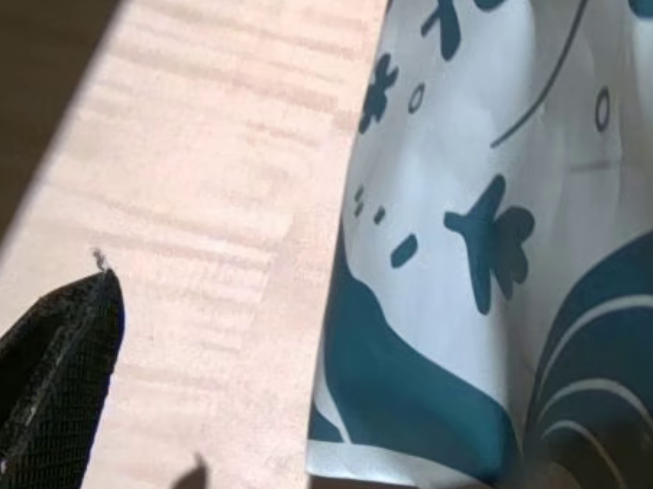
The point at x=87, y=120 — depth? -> It's roughly 30.3 cm from the lens.
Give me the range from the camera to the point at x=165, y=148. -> Close to 30.1 cm.
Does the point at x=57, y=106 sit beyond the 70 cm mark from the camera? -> nope
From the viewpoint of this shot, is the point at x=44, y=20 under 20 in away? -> yep
